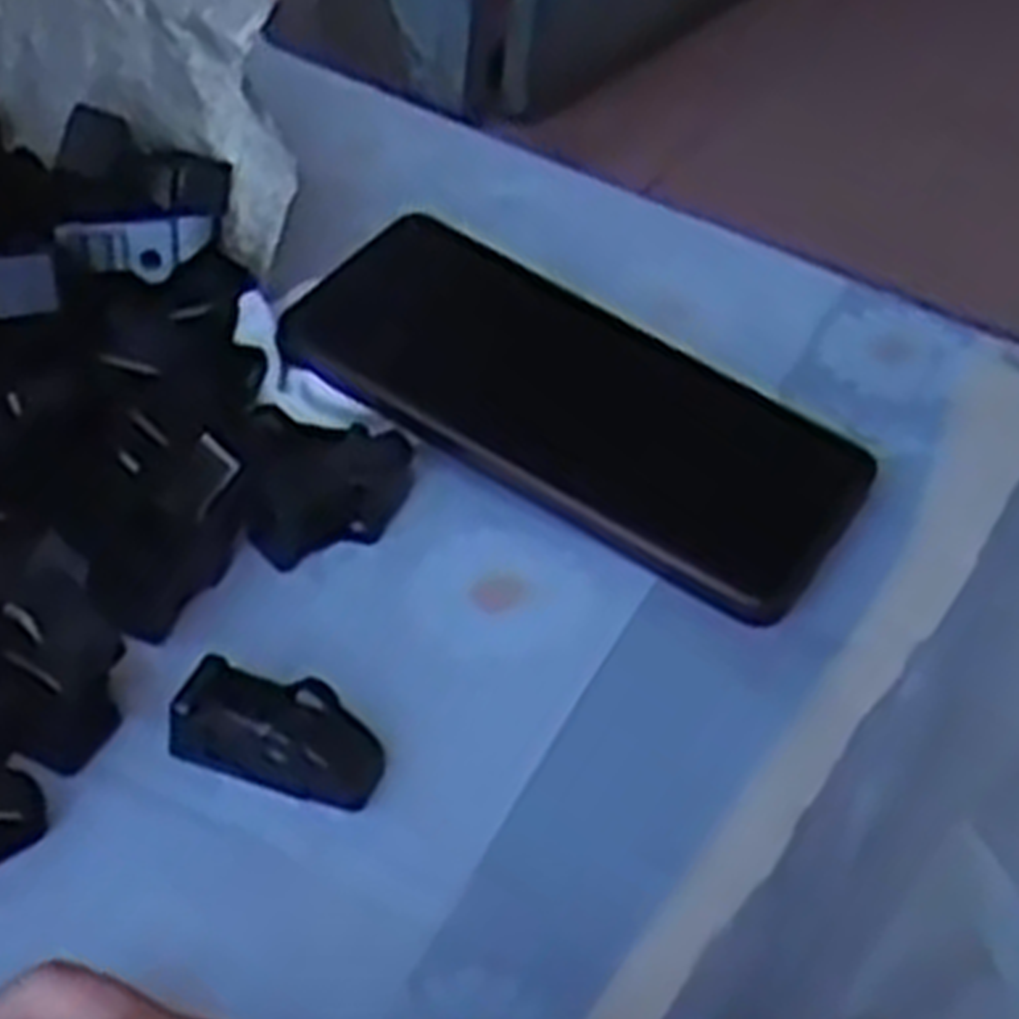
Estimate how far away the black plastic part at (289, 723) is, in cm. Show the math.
Endpoints: (173, 697), (385, 769)
Actual span ≈ 5.4 cm
Apparent span = sqrt((385 - 173)^2 + (769 - 697)^2) = 224 px
Focal length ≈ 1820 px
Distance = focal length * actual span / apparent span = 1820 * 5.4 / 224 = 43.9 cm
